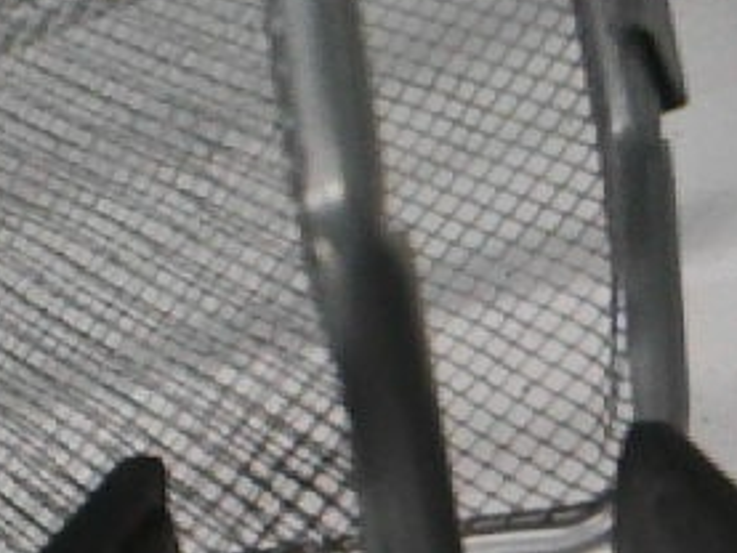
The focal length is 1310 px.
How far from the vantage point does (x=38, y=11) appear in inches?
10.82

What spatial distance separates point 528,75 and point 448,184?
0.93 inches

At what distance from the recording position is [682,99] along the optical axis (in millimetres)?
141

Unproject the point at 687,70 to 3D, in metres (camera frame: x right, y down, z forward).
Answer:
(0.052, -0.034, 0.213)

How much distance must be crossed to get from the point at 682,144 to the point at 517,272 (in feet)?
0.12

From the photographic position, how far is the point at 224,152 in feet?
0.82

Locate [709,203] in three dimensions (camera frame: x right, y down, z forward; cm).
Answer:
(5.5, -1.2, 21.0)

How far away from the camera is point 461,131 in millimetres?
230

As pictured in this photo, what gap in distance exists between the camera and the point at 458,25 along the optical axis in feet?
0.76

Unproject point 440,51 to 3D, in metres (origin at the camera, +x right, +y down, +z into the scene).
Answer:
(0.013, -0.040, 0.232)

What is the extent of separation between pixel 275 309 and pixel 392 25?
0.06m

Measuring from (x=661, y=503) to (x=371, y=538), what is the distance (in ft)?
0.07

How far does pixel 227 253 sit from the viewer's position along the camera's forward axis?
0.25 metres

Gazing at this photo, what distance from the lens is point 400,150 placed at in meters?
0.23

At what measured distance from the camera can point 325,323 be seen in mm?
88

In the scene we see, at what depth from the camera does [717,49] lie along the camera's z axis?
0.21m
